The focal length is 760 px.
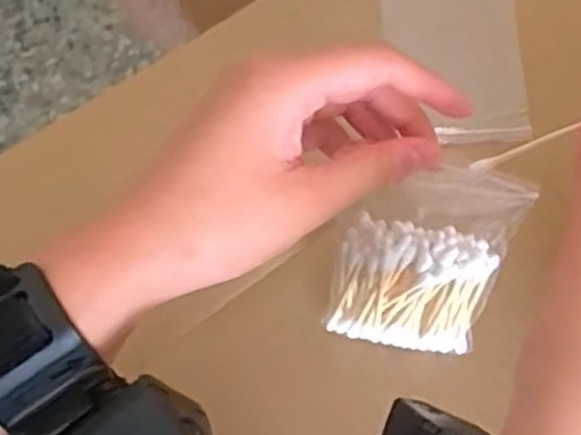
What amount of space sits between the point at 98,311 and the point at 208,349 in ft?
0.42

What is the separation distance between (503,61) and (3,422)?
0.34m

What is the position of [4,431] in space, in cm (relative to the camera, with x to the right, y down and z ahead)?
(-8.8, 6.6, 24.7)

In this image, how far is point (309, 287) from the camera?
0.38 meters

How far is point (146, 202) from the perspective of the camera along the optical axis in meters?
0.25

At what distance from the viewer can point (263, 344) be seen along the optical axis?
369 millimetres

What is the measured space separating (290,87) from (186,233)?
5.8 cm

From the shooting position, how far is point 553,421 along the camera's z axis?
0.20 meters

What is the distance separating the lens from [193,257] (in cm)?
25.0

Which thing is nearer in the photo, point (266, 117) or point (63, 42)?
point (266, 117)

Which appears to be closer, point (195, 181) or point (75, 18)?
point (195, 181)

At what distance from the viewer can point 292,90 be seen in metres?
0.25

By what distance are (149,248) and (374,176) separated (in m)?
0.08

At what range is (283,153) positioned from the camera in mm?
257

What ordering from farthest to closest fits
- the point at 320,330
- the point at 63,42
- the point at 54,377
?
the point at 63,42, the point at 320,330, the point at 54,377

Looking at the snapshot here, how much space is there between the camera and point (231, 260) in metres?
0.26

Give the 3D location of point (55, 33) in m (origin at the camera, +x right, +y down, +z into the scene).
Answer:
(-0.314, -0.249, 1.038)

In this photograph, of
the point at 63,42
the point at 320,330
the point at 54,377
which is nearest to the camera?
the point at 54,377

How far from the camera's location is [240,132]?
0.820 feet

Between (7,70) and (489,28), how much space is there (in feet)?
2.46

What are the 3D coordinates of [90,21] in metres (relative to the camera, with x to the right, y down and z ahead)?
(-0.271, -0.267, 1.047)

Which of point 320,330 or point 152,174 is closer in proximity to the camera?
point 152,174

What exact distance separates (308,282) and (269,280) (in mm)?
20
